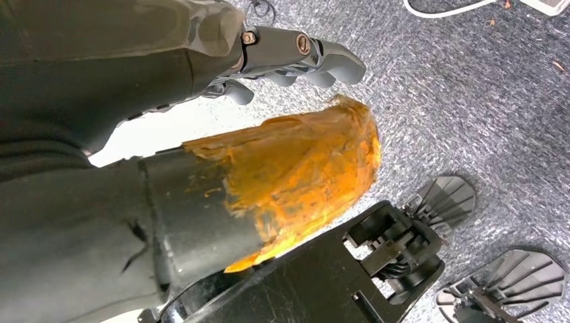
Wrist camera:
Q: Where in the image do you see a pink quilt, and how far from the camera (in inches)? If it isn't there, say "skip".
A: skip
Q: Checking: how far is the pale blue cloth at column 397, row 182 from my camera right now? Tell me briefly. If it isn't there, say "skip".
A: skip
